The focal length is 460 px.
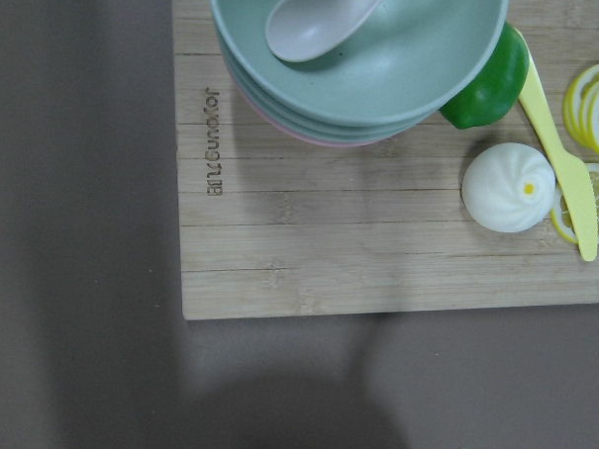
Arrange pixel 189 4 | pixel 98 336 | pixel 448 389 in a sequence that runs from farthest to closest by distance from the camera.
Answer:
pixel 448 389 → pixel 98 336 → pixel 189 4

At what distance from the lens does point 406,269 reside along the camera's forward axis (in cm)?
32.0

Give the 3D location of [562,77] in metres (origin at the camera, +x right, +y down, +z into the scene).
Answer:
(0.185, -0.104, 0.320)

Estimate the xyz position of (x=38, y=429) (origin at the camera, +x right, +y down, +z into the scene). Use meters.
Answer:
(-0.184, 0.145, 0.323)

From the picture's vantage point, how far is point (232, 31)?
206 millimetres

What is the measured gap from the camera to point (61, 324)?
12.55 inches

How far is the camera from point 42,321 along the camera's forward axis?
31.8 centimetres

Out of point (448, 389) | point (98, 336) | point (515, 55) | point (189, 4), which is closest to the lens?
point (515, 55)

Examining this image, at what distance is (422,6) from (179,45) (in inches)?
6.00

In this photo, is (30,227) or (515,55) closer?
(515,55)

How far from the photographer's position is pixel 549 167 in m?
0.293

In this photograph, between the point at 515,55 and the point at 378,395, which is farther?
the point at 378,395

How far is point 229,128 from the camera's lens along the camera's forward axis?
11.92 inches

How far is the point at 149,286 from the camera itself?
32.1cm

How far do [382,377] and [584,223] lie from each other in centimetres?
18.0

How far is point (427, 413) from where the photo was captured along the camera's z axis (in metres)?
0.342

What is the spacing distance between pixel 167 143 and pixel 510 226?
0.236 m

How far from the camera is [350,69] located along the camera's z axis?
0.823ft

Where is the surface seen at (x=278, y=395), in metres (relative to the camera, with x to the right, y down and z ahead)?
(-0.015, 0.124, 0.333)

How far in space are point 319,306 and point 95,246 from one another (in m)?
0.160

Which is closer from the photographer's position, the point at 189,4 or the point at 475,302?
the point at 189,4

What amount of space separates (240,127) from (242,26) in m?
0.086
